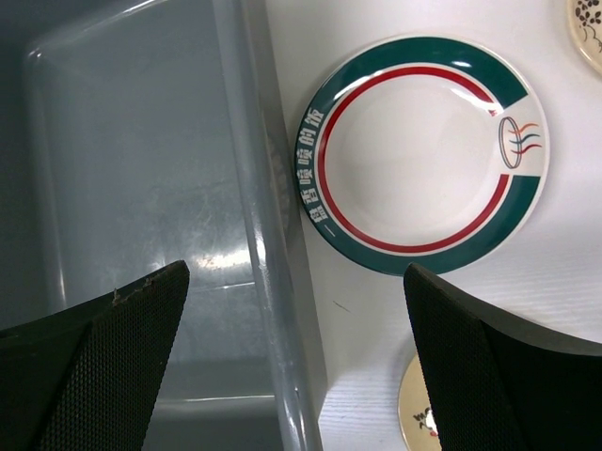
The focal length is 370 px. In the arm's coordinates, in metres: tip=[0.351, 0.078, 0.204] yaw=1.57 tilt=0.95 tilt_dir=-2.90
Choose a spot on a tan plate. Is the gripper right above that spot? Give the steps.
Tan plate: pixel (419, 429)
Spot straight below the gripper: (368, 253)
Gap right in the image ~ 0.040 m
Gap up in the image ~ -0.148 m
Image right, in the arm's axes = (cos(yaw), sin(yaw)) = (cos(1.57), sin(1.57)) = (0.001, 1.000)
Image up, in the arm's axes = (-sin(yaw), cos(yaw)) = (-1.000, 0.001)
Move = gap right * image right + gap up * image up = 0.040 * (0.001, 1.000) + (-0.148) * (-1.000, 0.001) = (0.148, 0.040) m
Goal = tip + move = (0.351, 0.078) + (0.148, 0.040) = (0.499, 0.118) m
Distance to move = sqrt(0.148**2 + 0.040**2) = 0.153 m
Lined up (within 0.02 m)? 0.153 >= 0.02, so no
